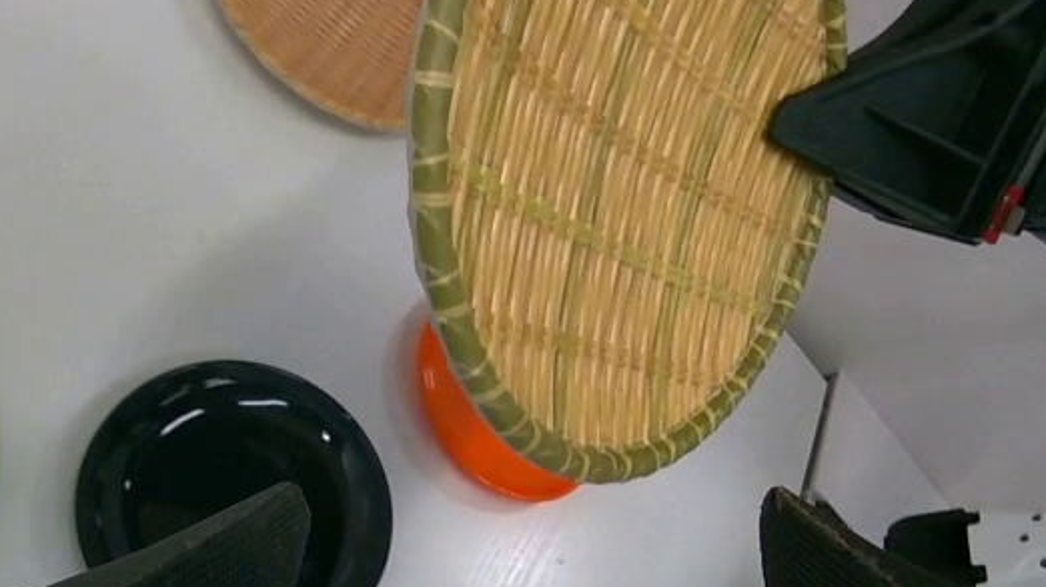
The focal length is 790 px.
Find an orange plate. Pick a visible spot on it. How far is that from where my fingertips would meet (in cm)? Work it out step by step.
Where the fingertips would meet: at (527, 500), depth ≈ 14.9 cm
Orange plate: at (463, 433), depth ≈ 48.6 cm
Ahead = object depth − fingertip depth = 48.6 − 14.9 = 33.7 cm
Right of the fingertips ≈ -5.3 cm
Down from the fingertips ≈ -0.3 cm
Straight-line distance = √(ahead² + right² + down²) = √(33.7² + (-5.3)² + (-0.3)²) = 34.1 cm
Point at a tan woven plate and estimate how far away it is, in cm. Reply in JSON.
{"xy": [325, 9], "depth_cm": 54.1}
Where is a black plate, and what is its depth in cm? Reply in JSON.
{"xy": [213, 433], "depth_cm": 38.3}
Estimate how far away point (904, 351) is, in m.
0.826
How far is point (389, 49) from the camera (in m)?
0.569
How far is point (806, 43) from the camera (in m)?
0.239
